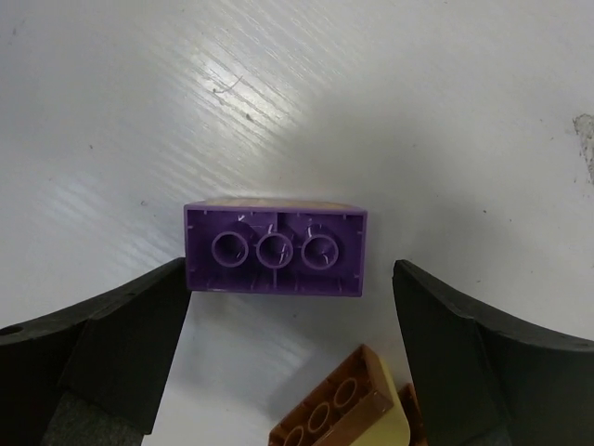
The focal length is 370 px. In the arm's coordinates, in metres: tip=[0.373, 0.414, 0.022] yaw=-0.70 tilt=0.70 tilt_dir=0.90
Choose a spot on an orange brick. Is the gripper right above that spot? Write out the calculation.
Orange brick: at (339, 410)
Going straight down, the gripper lands at: (290, 267)
Error right in the picture ~ 0.020 m
Error up in the picture ~ -0.054 m
Picture right, in the arm's axes = (cos(yaw), sin(yaw)) = (cos(-0.70), sin(-0.70)) = (0.765, -0.644)
Picture up, in the arm's axes = (-sin(yaw), cos(yaw)) = (0.644, 0.765)
Move = error right * picture right + error up * picture up = 0.020 * (0.765, -0.644) + (-0.054) * (0.644, 0.765) = (-0.019, -0.054) m
Goal = tip + move = (0.373, 0.414) + (-0.019, -0.054) = (0.354, 0.360) m
Length of the move = sqrt((-0.019)**2 + (-0.054)**2) = 0.057 m
Lined up (within 0.02 m)? 0.057 >= 0.02, so no
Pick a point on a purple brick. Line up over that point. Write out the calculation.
Purple brick: at (276, 249)
Going straight down, the gripper lands at: (290, 267)
Error right in the picture ~ -0.004 m
Error up in the picture ~ 0.012 m
Picture right, in the arm's axes = (cos(yaw), sin(yaw)) = (cos(-0.70), sin(-0.70)) = (0.765, -0.644)
Picture up, in the arm's axes = (-sin(yaw), cos(yaw)) = (0.644, 0.765)
Move = error right * picture right + error up * picture up = -0.004 * (0.765, -0.644) + 0.012 * (0.644, 0.765) = (0.005, 0.012) m
Goal = tip + move = (0.373, 0.414) + (0.005, 0.012) = (0.378, 0.426) m
Length of the move = sqrt(0.005**2 + 0.012**2) = 0.013 m
Already lined up (within 0.02 m)? 0.013 < 0.02, so yes
